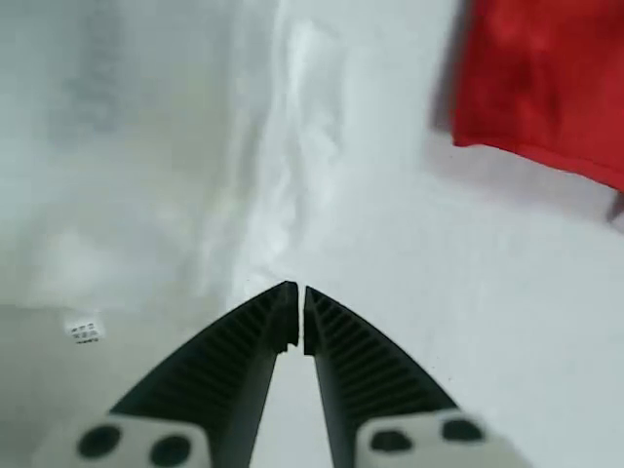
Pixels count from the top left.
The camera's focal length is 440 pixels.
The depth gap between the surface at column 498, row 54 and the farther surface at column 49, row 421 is 0.053 m.
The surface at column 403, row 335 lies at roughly 0.205 m from the camera.
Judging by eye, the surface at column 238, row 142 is 0.185 m from the camera.
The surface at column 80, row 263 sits 0.195 m from the camera.
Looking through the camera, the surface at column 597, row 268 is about 0.198 m away.
